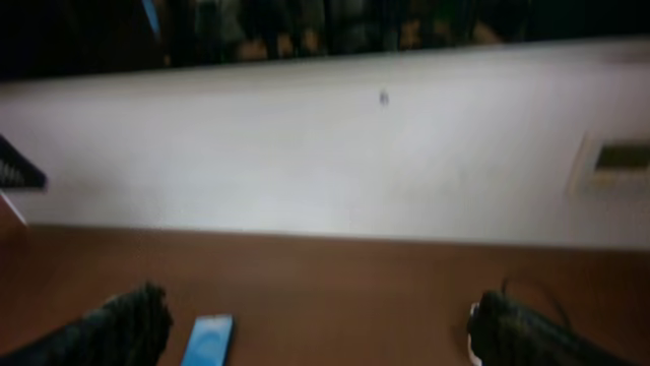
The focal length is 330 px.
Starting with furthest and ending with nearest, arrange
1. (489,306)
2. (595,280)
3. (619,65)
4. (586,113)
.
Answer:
(595,280), (586,113), (619,65), (489,306)

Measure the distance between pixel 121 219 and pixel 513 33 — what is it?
100.0cm

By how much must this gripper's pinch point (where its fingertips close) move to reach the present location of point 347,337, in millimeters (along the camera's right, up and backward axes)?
(45, -233, -473)

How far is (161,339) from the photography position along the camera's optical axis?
3.70 inches

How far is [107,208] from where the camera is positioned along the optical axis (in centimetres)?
88.3

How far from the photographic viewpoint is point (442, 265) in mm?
677

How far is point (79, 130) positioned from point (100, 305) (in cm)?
39.4

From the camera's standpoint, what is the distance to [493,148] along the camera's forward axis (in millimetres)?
610

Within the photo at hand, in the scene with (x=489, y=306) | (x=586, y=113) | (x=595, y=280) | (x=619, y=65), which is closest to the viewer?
(x=489, y=306)

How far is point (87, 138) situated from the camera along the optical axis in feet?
2.496

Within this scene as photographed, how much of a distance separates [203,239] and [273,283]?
0.250 m

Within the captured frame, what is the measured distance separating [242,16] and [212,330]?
0.579 m

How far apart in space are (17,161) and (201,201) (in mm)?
526

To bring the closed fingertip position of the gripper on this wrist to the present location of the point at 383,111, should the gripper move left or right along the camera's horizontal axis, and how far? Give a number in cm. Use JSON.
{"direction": "right", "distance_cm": 11.3}

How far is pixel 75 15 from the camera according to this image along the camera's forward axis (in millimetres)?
659

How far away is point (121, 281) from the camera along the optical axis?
0.732 meters

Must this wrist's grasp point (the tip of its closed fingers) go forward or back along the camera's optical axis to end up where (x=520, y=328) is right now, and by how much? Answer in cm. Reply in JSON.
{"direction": "back", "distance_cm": 2.2}

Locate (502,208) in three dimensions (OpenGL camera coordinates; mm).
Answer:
(372, -56, -677)

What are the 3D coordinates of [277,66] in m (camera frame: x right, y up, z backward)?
(-0.083, 0.216, -0.616)

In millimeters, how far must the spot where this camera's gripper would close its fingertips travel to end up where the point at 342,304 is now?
567

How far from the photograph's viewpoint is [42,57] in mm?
721

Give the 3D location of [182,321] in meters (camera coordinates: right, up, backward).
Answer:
(-0.267, -0.267, -0.626)

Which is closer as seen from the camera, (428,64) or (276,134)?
(428,64)

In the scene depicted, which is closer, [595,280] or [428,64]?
[428,64]

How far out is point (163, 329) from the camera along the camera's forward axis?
0.309 ft

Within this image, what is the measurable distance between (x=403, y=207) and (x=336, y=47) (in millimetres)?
357

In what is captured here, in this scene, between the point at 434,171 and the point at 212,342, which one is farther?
the point at 434,171
